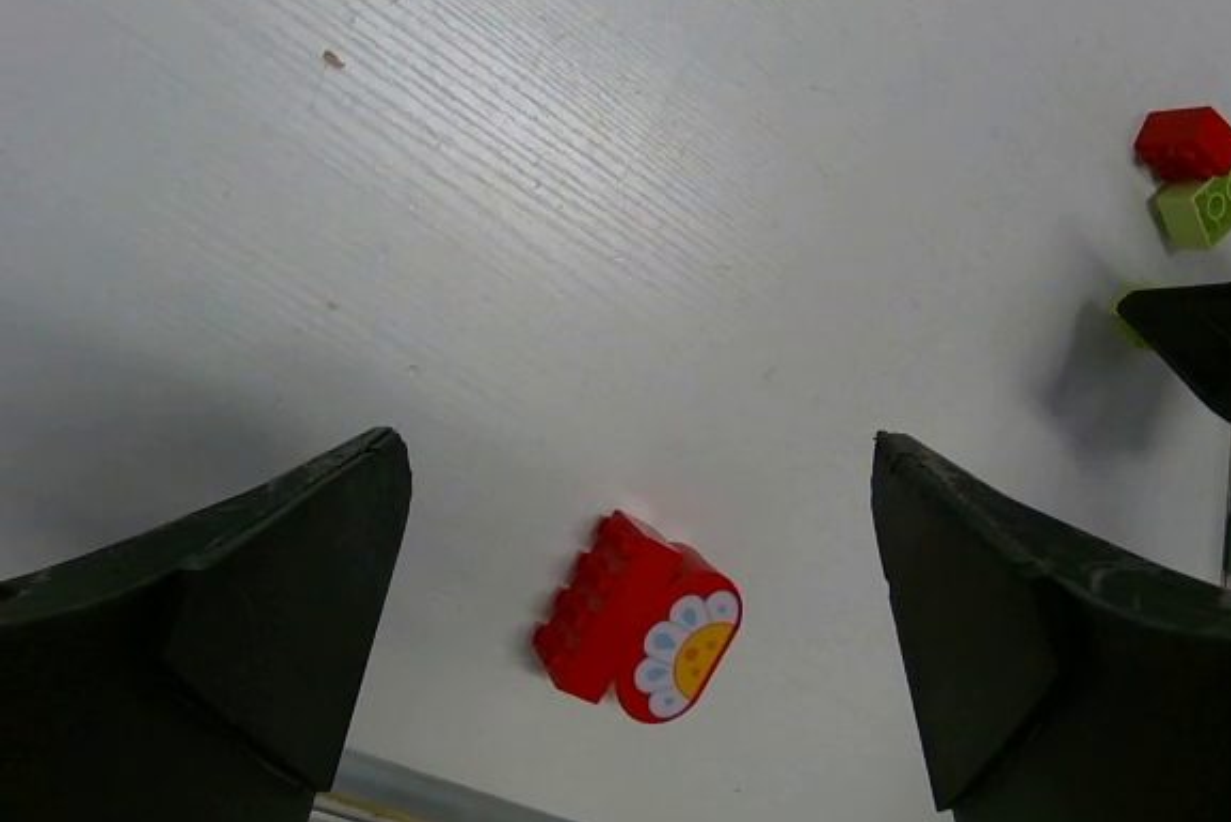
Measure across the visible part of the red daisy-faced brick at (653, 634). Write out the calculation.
Actual size ~ 6.8 cm
Opposite edges: (562, 583), (714, 669)
Size in the image = sqrt((714 - 562)**2 + (669 - 583)**2) = 175 px
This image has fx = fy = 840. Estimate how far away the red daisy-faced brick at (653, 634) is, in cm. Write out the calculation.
Depth = focal length * actual size / size in the image = 840 * 6.8 / 175 = 32.6 cm
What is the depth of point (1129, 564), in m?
0.086
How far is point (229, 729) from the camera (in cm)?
9.0
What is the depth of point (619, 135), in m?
0.309
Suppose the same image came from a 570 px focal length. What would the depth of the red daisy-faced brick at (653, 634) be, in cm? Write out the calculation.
Depth = focal length * actual size / size in the image = 570 * 6.8 / 175 = 22.1 cm
